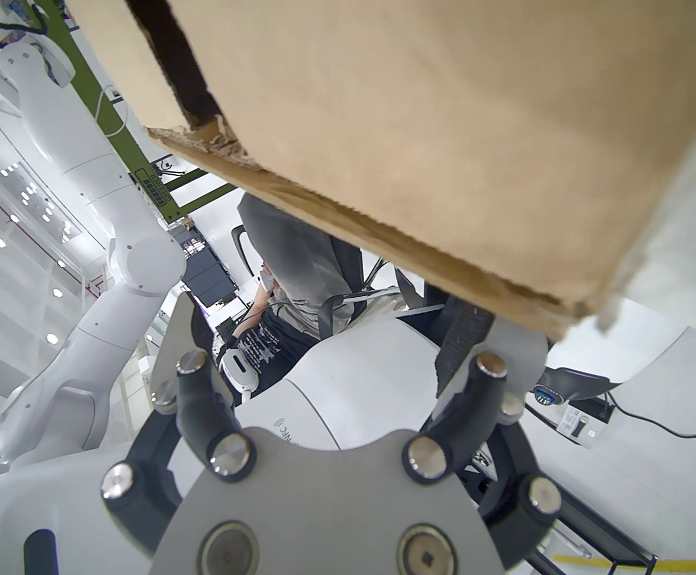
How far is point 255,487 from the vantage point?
0.171 feet

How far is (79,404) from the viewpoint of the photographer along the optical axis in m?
0.343

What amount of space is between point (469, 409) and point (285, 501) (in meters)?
0.048

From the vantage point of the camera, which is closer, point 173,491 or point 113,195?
point 173,491

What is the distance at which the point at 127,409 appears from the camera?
4.969 metres

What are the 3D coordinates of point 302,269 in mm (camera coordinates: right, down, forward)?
(-94, -19, 693)

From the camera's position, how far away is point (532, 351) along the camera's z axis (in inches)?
2.96

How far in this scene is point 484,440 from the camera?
2.43 inches

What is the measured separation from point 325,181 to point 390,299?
2.793 feet

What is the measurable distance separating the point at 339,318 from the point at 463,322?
2.283 feet

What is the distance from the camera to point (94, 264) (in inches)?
223.97

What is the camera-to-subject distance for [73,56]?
47.5 centimetres

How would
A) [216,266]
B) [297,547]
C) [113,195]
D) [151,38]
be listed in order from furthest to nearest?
1. [216,266]
2. [113,195]
3. [151,38]
4. [297,547]

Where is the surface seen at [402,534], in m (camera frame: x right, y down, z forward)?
(0.012, 0.048, 0.045)

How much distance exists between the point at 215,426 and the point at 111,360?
46.0 cm

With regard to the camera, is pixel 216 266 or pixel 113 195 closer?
pixel 113 195

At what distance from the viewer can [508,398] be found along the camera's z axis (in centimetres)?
7.2

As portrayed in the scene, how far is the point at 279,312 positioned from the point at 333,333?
0.712 feet

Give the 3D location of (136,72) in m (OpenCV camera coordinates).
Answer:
(-0.124, -0.126, 0.148)

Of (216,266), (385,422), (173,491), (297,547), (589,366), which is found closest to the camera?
(297,547)

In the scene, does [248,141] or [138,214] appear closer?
[248,141]

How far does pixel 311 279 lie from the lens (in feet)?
2.322

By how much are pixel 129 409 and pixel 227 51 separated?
696.5 centimetres
